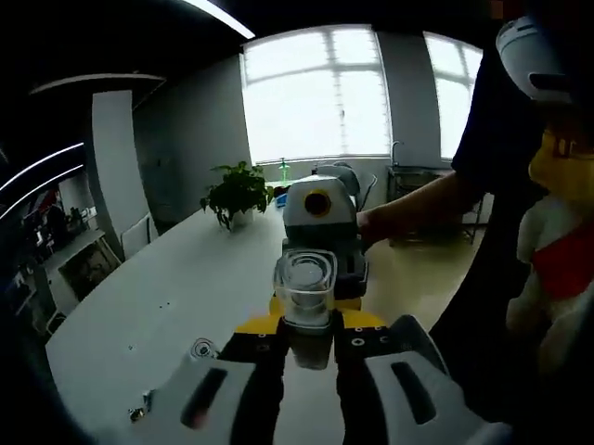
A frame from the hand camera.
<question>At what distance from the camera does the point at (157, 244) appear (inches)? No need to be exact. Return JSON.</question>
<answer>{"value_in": 37}</answer>
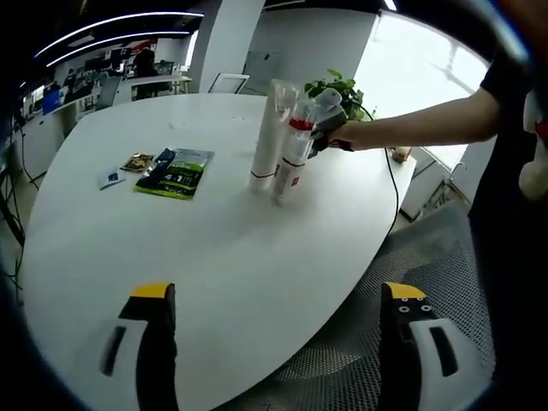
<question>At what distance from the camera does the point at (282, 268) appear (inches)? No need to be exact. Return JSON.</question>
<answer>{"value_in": 9}</answer>
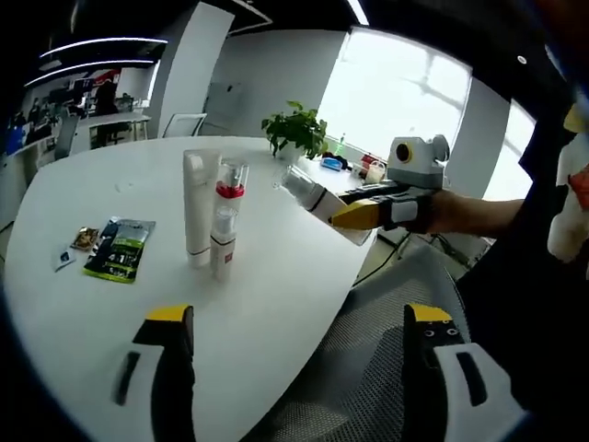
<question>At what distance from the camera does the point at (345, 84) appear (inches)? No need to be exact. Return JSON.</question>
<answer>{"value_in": 81}</answer>
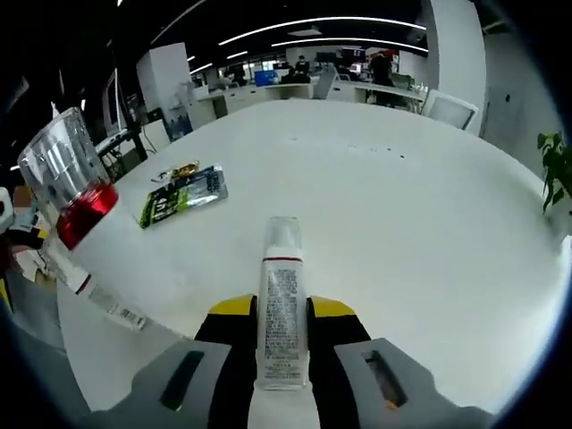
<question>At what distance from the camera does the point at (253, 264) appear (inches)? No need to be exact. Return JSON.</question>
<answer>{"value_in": 7}</answer>
